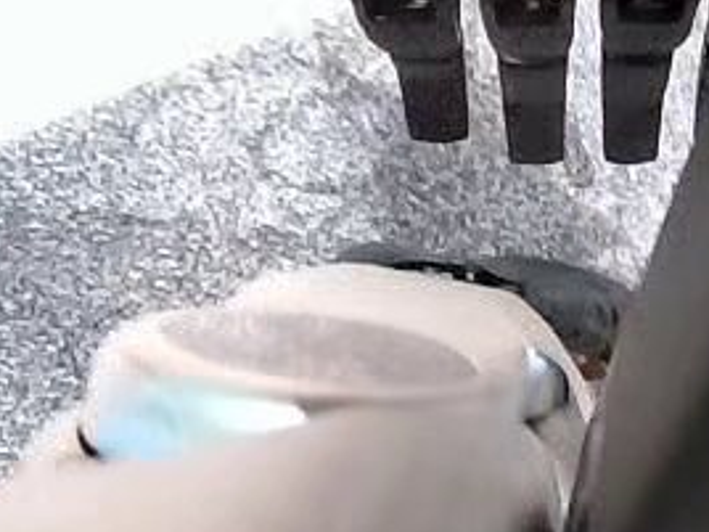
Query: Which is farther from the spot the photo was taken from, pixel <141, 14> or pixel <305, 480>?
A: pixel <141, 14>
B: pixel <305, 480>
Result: A
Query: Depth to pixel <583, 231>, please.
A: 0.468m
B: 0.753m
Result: A
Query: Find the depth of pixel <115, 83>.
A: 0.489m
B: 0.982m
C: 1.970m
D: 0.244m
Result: A
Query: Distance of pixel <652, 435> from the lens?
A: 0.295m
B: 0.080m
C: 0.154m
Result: B
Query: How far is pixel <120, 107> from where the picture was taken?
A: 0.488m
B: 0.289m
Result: A
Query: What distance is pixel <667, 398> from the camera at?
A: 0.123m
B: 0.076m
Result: B
